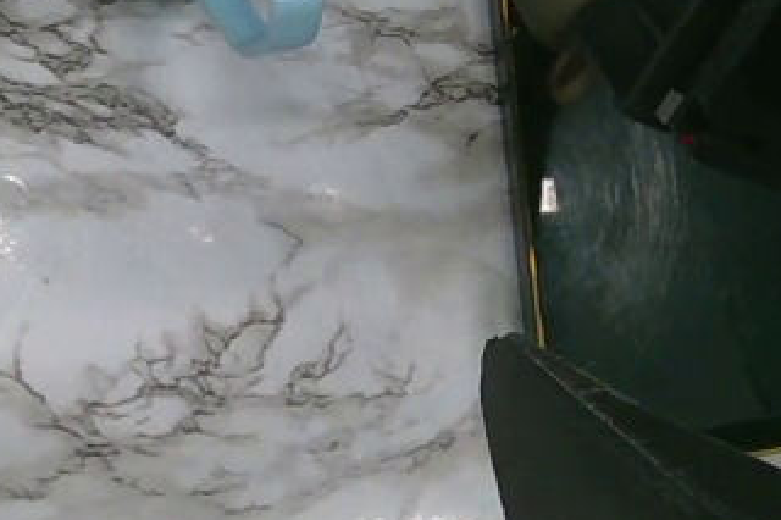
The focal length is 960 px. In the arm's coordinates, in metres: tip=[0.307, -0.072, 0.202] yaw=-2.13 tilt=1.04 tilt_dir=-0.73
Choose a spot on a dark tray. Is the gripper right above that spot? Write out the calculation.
Dark tray: at (735, 306)
Spot straight below the gripper: (76, 363)
Offset right in the image ≈ 0.274 m
Offset up in the image ≈ 0.024 m
Image right, in the arm's axes = (cos(yaw), sin(yaw)) = (cos(-2.13), sin(-2.13)) = (-0.531, -0.848)
Image up, in the arm's axes = (-sin(yaw), cos(yaw)) = (0.848, -0.531)
Move = offset right * image right + offset up * image up = 0.274 * (-0.531, -0.848) + 0.024 * (0.848, -0.531) = (-0.125, -0.245) m
Goal = tip + move = (0.307, -0.072) + (-0.125, -0.245) = (0.182, -0.317) m
Length of the move = sqrt((-0.125)^2 + (-0.245)^2) = 0.275 m
Lined up (within 0.02 m)? 0.275 >= 0.02, so no
